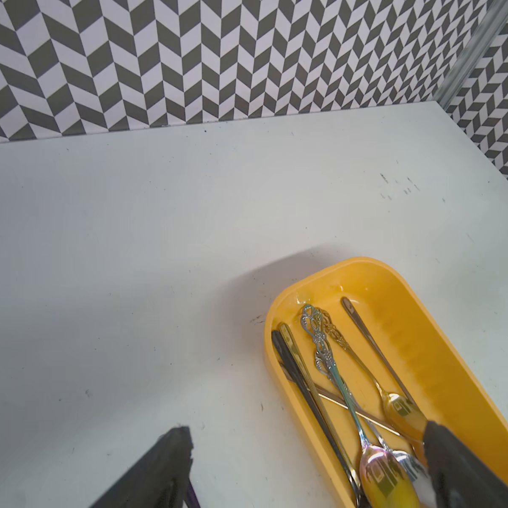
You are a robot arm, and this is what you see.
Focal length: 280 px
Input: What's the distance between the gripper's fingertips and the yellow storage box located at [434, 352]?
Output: 24.4 centimetres
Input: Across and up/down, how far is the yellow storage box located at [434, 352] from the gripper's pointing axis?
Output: right by 14.3 centimetres / down by 11.0 centimetres
